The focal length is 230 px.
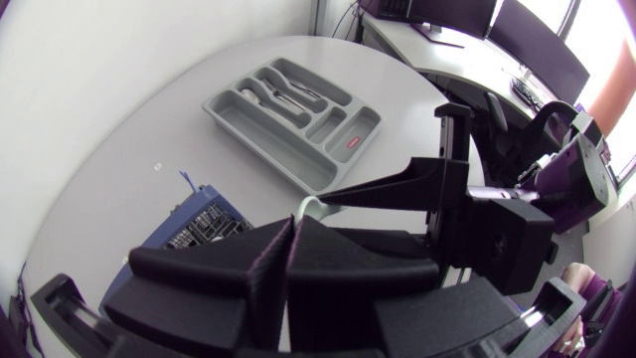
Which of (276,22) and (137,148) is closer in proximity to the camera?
(137,148)

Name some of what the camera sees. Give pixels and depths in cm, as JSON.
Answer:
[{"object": "organizer", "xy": [281, 142], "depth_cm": 50.3}]

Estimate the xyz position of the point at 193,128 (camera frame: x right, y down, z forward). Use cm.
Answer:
(-29.3, -8.5, 51.6)

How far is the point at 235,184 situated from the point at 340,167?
216mm

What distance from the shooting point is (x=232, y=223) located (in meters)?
0.277

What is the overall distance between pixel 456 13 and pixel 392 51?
0.538 metres

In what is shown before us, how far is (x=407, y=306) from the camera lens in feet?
0.115

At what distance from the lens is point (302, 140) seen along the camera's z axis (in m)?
0.462

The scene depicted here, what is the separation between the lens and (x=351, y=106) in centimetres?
53.0

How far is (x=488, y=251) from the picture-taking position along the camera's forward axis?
0.089 m

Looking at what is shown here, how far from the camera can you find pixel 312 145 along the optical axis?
17.93 inches

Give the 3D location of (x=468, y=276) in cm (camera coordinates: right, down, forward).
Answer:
(31.8, 22.8, 32.2)

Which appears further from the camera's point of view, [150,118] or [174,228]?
[150,118]

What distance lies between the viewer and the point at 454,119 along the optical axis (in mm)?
124

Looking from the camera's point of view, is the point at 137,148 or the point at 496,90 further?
the point at 496,90

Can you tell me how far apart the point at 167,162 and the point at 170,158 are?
1.2cm

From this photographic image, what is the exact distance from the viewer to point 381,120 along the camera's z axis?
1.724 ft

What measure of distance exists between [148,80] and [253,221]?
22.39 inches
